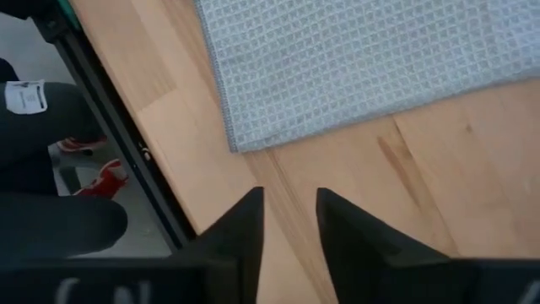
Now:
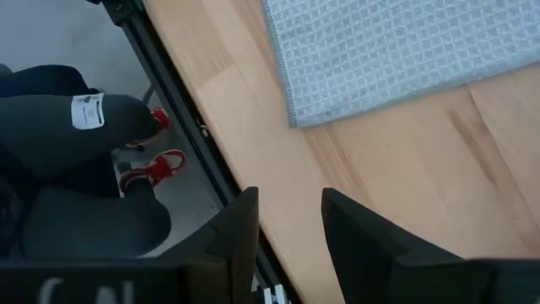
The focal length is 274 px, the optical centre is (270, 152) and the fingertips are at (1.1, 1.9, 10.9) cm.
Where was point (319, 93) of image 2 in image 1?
[258, 120]
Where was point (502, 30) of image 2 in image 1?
[418, 68]
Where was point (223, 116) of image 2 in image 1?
[164, 141]
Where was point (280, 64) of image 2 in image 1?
[221, 91]
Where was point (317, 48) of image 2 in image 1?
[257, 76]
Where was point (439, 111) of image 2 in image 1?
[369, 139]
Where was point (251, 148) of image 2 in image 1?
[193, 172]
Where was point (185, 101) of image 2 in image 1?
[125, 124]
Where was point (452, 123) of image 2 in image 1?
[381, 150]
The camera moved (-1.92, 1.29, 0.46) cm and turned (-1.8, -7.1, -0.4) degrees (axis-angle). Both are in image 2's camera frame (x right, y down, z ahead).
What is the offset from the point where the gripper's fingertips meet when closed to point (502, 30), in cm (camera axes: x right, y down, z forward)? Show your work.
In image 1: (418, 68)
Lens distortion: small
With the camera's turn undone = (418, 68) rotated by (1.8, 7.1, 0.4) degrees = (468, 52)
Disparity in x = 468 - 502 = -34 px
Pixels from centre = 468 - 270 = 198 px
Depth = (focal length * move right - pixels from centre * move ahead) / disparity = (274 * (-1.92) - 198 * 0.46) / (-34) = (-526.08 - 91.08) / (-34) = -617.16 / (-34) = 18.2 cm
Right of the camera: about 15.6 cm
Down from the camera: about -8.1 cm
From the fingertips = (right, down, depth) - fingertips = (15.6, -8.1, 18.2) - (1.1, 1.9, 10.9) = (14.5, -10.0, 7.3) cm
Between the fingers? no
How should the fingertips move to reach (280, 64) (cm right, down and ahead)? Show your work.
In image 1: (221, 91)
Lens distortion: small
With the camera's turn undone = (221, 91) rotated by (1.8, 7.1, 0.4) degrees = (256, 83)
Disparity in x = 256 - 280 = -24 px
Pixels from centre = 256 - 270 = -14 px
Depth = (focal length * move right - pixels from centre * move ahead) / disparity = (274 * (-1.92) - (-14) * 0.46) / (-24) = (-526.08 - (-6.44)) / (-24) = -519.64 / (-24) = 21.7 cm
Right of the camera = (x - centre x) * depth / focal length = (280 - 270) * 21.7 / 274 = 0.8 cm
Down from the camera = (y - centre y) * depth / focal length = (64 - 152) * 21.7 / 274 = -7.0 cm
From the fingertips = (right, down, depth) - fingertips = (0.8, -7.0, 21.7) - (1.1, 1.9, 10.9) = (-0.3, -8.9, 10.8) cm
Between the fingers? no
